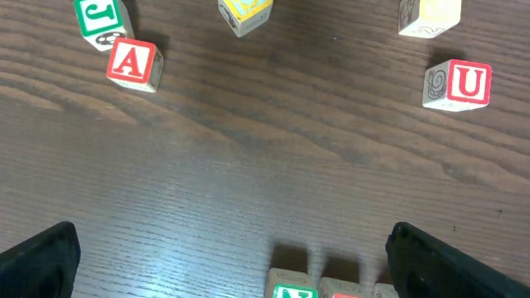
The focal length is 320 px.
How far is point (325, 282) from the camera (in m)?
0.23
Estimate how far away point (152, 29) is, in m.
0.26
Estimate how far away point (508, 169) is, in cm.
24.7
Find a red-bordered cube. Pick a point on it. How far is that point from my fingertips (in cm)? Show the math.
Where the fingertips would meet: pixel (227, 241), depth: about 9.5 cm
Red-bordered cube: pixel (135, 65), depth: about 22.3 cm
Ahead = object depth - fingertip depth = 22.3 - 9.5 = 12.8 cm
Right of the fingertips: about -6.6 cm
Down from the fingertips: about -7.8 cm
Distance = sqrt(ahead^2 + right^2 + down^2) = sqrt(12.8^2 + (-6.6)^2 + (-7.8)^2) = 16.4 cm
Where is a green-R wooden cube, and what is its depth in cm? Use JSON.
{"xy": [100, 8], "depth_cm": 22.6}
